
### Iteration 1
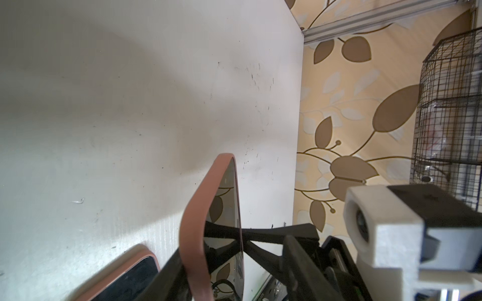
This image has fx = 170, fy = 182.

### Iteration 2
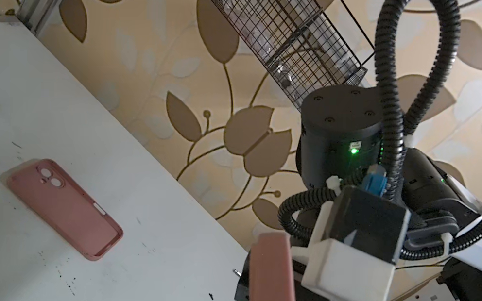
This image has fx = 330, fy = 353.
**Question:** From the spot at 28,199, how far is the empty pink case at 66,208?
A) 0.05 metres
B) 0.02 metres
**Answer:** A

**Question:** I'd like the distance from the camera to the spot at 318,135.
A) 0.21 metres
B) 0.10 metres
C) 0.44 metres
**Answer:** A

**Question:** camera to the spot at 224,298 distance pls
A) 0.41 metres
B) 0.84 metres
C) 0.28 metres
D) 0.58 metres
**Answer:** D

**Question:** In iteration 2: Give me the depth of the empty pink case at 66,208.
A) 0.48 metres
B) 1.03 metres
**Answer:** A

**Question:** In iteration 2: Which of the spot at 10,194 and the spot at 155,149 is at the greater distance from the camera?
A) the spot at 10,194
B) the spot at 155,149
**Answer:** B

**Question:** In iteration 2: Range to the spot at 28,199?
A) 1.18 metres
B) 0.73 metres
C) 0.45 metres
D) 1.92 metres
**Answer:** C

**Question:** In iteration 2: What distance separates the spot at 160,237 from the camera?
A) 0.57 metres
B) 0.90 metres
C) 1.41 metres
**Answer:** A

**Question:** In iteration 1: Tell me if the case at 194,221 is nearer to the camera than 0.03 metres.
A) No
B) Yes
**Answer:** A

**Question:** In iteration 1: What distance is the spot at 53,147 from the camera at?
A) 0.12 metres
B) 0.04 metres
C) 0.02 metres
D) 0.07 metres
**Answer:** A

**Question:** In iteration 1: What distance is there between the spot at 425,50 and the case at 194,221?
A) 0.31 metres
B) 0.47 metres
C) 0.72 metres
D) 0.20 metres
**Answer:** C

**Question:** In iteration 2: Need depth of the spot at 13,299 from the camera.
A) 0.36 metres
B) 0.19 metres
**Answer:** A

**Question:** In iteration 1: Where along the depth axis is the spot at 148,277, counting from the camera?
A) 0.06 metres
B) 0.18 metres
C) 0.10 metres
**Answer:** B

